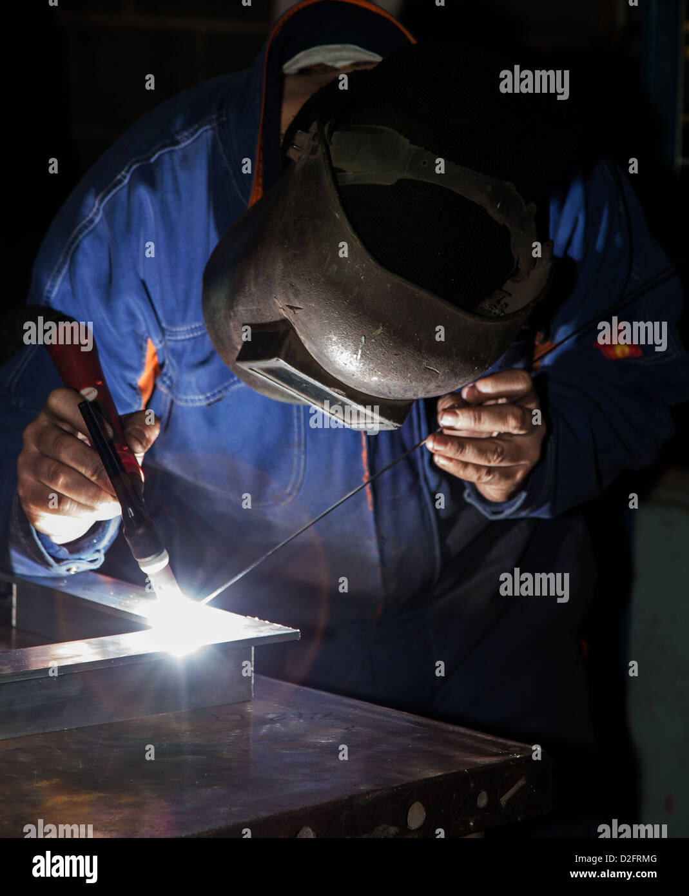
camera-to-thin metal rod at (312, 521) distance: 1.3 meters
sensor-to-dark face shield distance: 1.1 meters
